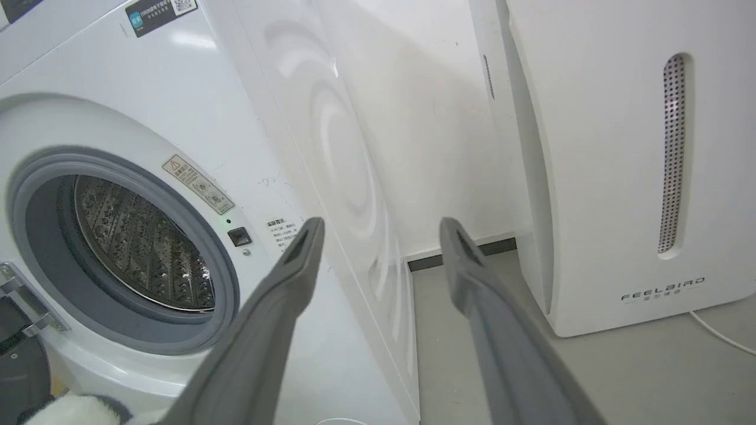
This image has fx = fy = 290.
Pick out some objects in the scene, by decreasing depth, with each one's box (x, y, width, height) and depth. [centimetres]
1. white air purifier: [470, 0, 286, 336], 38.2 cm
2. white washing machine: [0, 0, 419, 424], 31.4 cm

